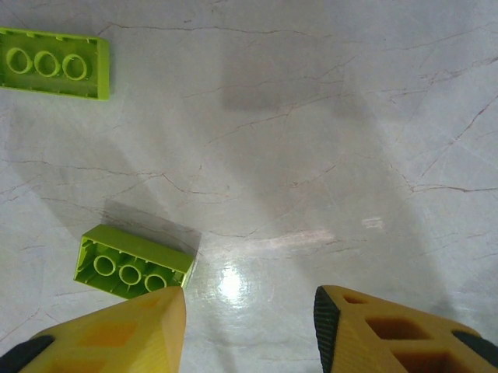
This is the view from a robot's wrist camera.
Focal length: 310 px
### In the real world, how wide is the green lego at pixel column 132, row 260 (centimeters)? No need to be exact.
About 4 centimeters.

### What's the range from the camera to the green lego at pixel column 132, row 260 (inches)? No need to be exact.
About 7 inches from the camera.

